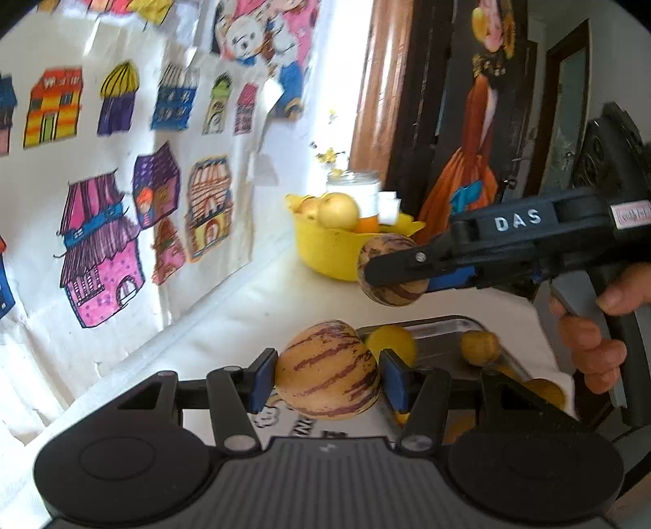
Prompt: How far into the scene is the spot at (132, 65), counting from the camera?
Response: Approximately 13.6 cm.

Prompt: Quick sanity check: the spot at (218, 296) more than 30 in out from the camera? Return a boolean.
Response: False

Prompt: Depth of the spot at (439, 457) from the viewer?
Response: Approximately 5.5 cm.

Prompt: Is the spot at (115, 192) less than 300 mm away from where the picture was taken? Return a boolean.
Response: True

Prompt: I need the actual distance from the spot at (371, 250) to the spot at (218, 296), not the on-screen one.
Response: Approximately 24.4 cm.

